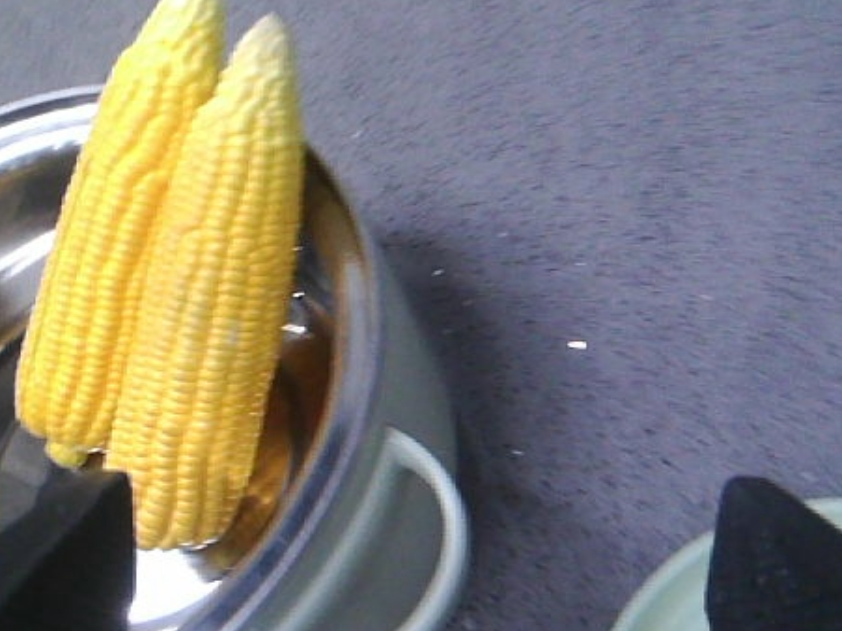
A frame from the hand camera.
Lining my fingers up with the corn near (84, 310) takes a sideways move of 4.7 inches to the left.
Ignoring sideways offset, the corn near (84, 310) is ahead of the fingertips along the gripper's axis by 7.8 inches.
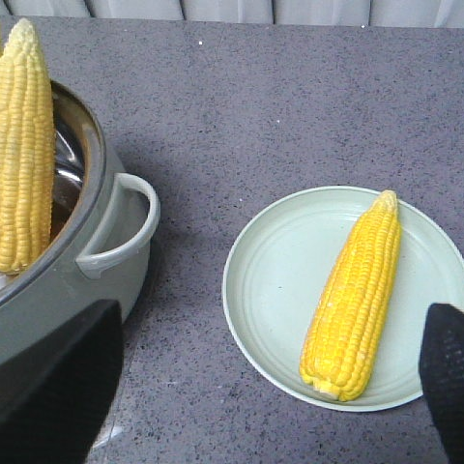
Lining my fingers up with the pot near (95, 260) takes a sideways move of 4.3 inches to the left.
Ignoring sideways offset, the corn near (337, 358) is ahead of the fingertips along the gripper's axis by 6.5 inches.
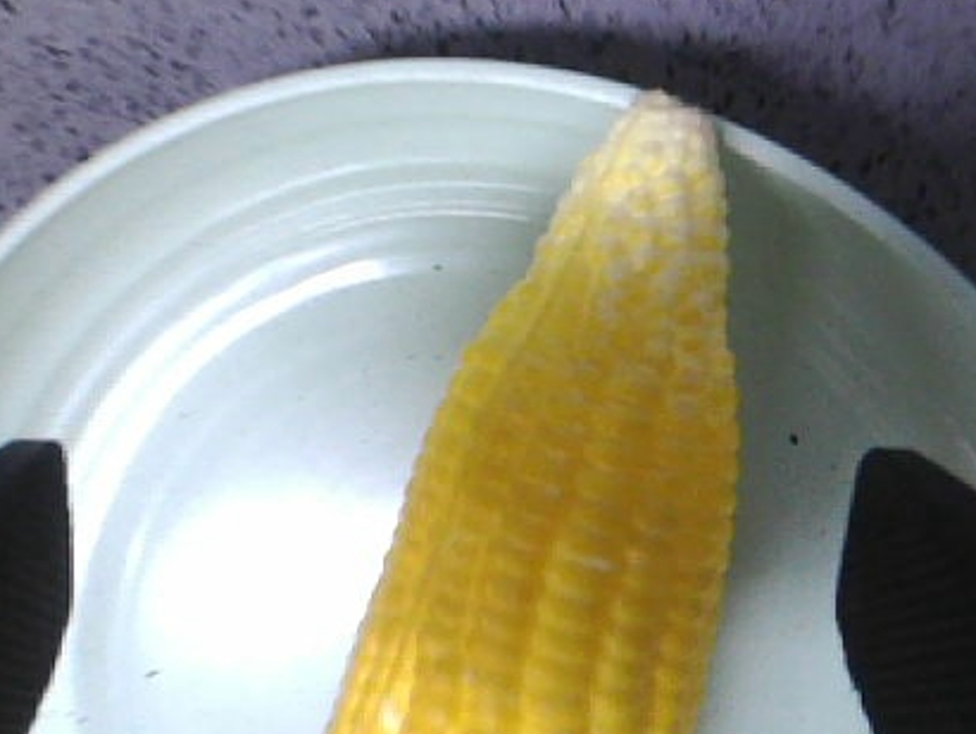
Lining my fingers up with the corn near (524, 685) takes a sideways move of 0.2 inches to the right.
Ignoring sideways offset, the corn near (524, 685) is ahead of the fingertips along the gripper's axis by 0.3 inches.
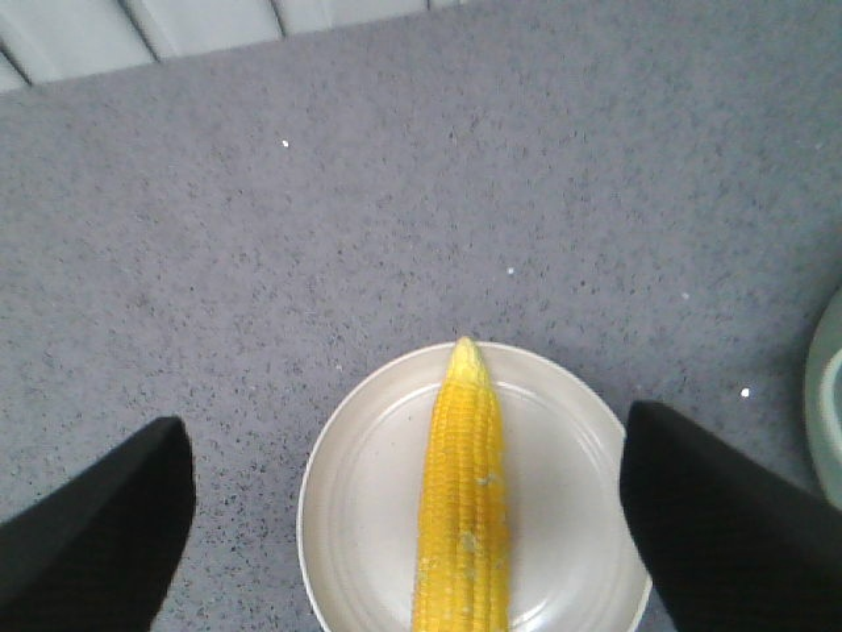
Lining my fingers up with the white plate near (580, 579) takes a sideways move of 3.8 inches to the right.
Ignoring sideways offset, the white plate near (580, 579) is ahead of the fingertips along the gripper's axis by 6.6 inches.
